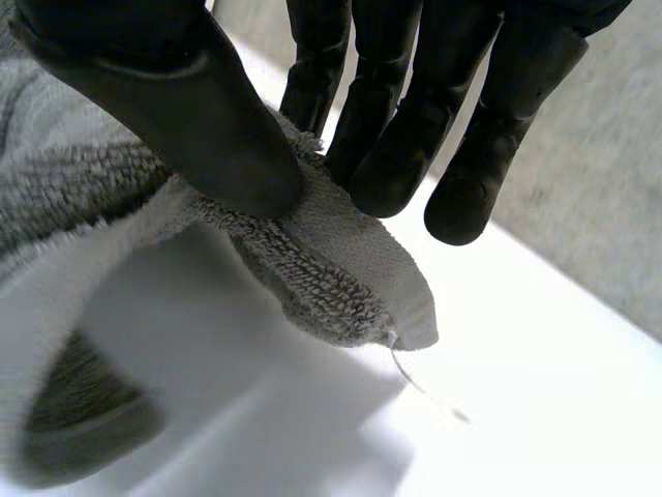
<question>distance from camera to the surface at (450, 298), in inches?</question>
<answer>17.1 inches.</answer>
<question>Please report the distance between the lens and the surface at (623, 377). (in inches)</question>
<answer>17.4 inches.</answer>
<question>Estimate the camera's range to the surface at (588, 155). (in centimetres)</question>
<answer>57.3 centimetres.</answer>
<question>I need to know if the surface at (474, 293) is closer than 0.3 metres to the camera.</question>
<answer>No.</answer>
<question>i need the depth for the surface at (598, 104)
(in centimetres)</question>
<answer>55.3 centimetres.</answer>
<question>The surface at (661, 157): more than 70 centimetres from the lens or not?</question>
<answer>No.</answer>
